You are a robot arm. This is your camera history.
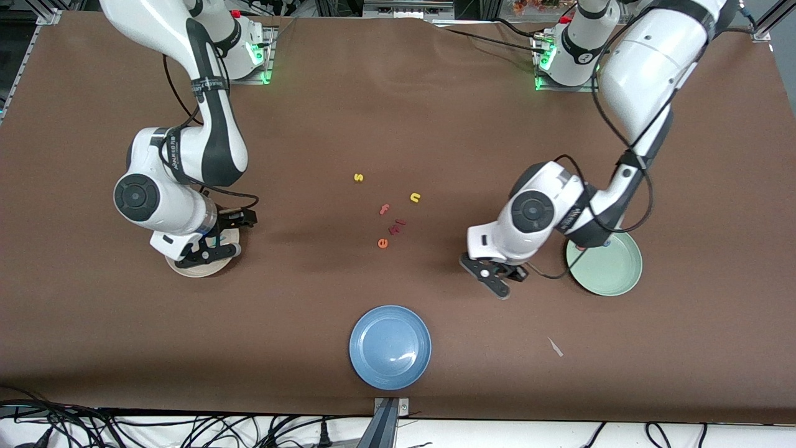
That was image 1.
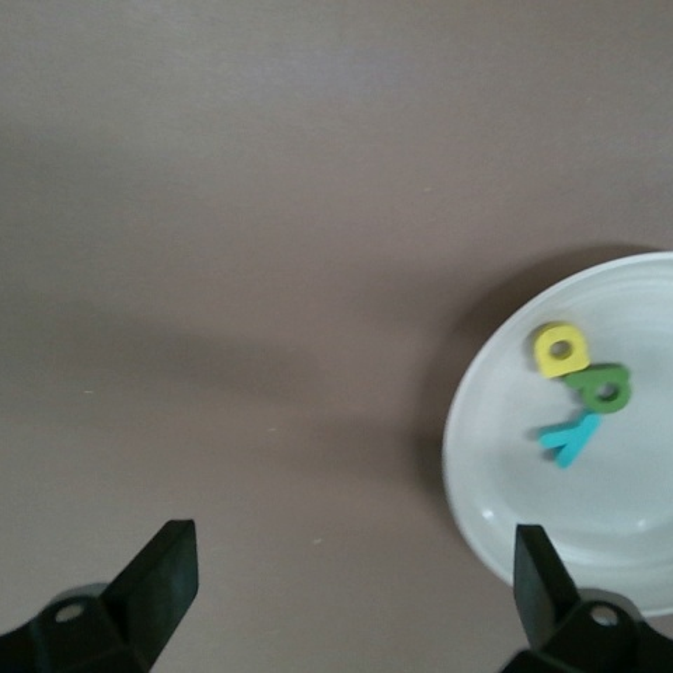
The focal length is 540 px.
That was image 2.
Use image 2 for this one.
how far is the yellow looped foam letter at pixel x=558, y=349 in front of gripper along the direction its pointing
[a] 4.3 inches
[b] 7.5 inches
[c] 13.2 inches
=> [a]
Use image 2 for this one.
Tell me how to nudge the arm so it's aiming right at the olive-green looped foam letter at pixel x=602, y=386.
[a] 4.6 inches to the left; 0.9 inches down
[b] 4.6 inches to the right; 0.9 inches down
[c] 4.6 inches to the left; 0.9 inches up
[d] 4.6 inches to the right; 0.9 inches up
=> [d]
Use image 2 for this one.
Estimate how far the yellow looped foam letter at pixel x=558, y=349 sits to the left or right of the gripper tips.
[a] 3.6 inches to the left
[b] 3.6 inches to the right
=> [b]
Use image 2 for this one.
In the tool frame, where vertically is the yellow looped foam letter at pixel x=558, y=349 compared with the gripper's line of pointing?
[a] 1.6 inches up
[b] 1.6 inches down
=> [a]
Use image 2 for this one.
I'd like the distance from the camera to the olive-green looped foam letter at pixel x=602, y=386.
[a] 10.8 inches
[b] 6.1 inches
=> [a]
